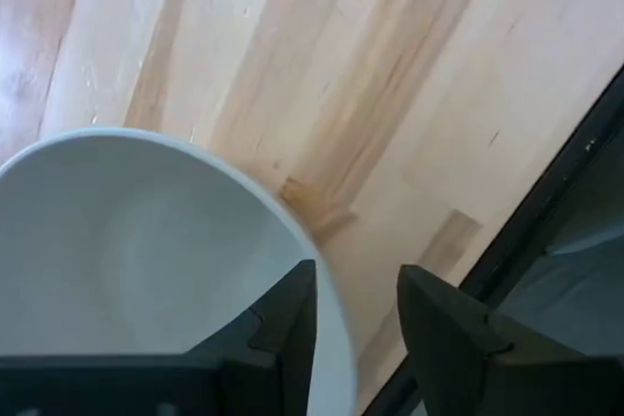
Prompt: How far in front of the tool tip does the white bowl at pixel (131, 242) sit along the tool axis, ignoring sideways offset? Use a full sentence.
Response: The fingertips would draw level with the white bowl after a forward move of 9 centimeters.

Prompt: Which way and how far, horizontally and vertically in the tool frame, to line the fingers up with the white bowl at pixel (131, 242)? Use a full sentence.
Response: The alignment correction needed for the white bowl at pixel (131, 242) in the tool frame is 12 centimeters to the left and 3 centimeters down.

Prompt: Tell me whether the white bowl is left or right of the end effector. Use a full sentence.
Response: Compared with the jaws, the white bowl is off to the left.

